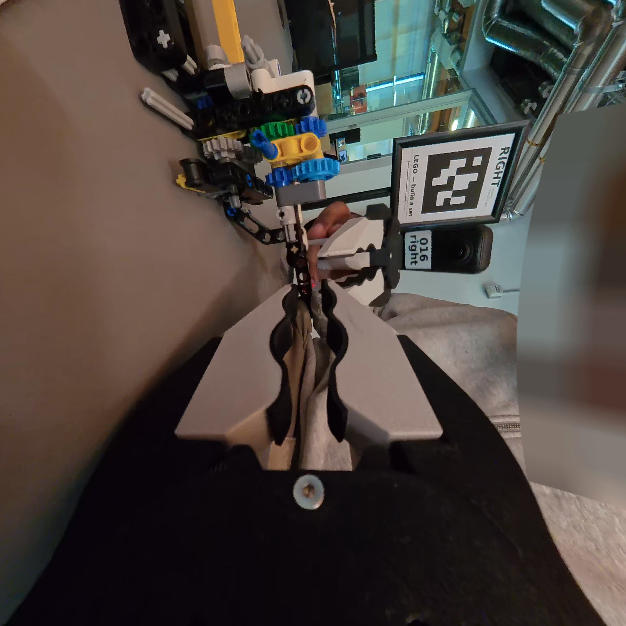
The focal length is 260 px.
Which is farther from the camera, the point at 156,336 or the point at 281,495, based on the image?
the point at 156,336

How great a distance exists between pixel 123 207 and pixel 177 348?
0.047 m

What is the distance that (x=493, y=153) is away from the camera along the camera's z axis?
25.97 inches

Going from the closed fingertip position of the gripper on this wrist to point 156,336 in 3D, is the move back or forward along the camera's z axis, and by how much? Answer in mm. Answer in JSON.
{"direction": "back", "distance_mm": 68}

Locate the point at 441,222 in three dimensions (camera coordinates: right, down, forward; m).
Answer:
(0.382, -0.269, 0.780)

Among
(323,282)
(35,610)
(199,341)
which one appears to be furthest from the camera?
(323,282)

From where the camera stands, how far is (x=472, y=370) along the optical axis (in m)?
0.316

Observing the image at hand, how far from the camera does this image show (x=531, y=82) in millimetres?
2718

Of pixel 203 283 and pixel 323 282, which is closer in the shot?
pixel 203 283

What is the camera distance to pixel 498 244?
2.761 m

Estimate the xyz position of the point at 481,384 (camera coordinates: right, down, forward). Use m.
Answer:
(0.195, 0.083, 0.304)

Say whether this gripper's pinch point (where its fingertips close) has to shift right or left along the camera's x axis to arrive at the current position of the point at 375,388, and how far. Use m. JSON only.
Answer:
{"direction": "right", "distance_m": 0.018}

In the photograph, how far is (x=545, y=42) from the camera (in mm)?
2371

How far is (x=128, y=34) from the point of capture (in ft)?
0.276

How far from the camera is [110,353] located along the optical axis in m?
0.068

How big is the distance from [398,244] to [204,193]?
0.215 meters

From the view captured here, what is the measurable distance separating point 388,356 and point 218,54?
127 mm

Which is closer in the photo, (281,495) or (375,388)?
(281,495)

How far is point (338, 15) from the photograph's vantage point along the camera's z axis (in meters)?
1.679

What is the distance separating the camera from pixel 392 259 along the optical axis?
260mm

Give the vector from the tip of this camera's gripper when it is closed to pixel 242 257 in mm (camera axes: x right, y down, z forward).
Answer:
(-42, -19, 4)

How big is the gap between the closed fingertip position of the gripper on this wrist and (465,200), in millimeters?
783

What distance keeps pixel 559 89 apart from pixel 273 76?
10.320ft

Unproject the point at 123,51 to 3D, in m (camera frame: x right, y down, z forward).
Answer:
(-0.060, -0.082, 0.083)

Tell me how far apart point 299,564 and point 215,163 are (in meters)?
0.121

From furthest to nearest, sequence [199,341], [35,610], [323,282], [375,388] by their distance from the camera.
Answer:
[323,282] → [199,341] → [375,388] → [35,610]

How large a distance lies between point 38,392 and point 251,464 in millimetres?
45
